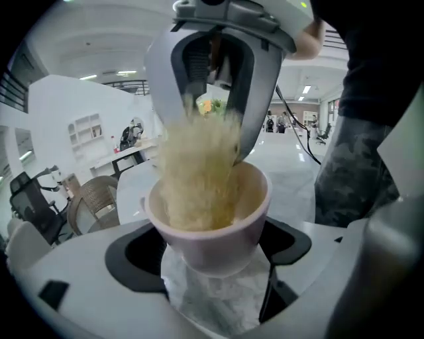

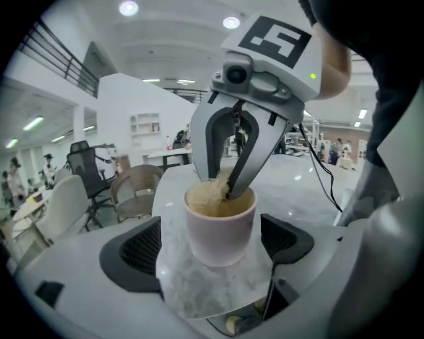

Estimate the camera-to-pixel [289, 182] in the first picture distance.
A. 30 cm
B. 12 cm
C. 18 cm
C. 18 cm
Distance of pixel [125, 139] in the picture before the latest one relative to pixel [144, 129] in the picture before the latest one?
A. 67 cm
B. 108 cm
B. 108 cm
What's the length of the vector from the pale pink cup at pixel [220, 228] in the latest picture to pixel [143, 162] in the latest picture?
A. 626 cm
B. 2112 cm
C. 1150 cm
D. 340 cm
D. 340 cm
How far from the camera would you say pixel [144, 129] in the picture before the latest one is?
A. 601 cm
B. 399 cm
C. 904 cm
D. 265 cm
D. 265 cm
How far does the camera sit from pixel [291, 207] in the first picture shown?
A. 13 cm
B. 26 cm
A. 13 cm
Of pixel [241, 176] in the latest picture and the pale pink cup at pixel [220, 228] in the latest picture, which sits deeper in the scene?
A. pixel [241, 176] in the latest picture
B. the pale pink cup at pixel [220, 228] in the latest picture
A. pixel [241, 176] in the latest picture
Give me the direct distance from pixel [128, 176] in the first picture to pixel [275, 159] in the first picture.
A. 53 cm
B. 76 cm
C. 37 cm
A. 53 cm
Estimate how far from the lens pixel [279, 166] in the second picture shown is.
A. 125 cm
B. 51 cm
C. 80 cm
B. 51 cm
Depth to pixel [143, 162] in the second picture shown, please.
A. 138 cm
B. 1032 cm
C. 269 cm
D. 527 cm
C. 269 cm
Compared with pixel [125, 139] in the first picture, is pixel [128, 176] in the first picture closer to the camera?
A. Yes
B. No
A. Yes
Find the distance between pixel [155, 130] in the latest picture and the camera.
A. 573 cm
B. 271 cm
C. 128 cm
B. 271 cm
